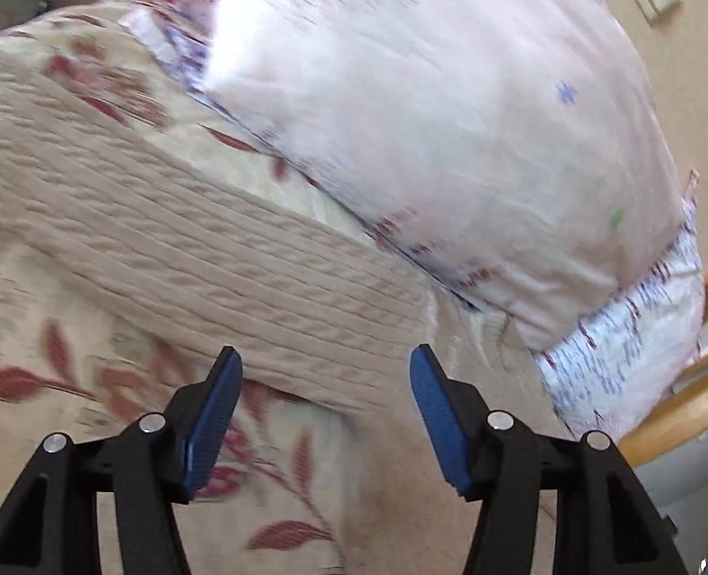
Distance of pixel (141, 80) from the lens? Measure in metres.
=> 0.189 m
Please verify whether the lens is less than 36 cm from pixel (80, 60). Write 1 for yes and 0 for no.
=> 1
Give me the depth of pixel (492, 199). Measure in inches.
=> 9.8 in
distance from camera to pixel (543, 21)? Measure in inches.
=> 7.1 in
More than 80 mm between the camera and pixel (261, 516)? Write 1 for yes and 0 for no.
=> 1
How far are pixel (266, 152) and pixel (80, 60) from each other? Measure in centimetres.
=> 16.4 cm
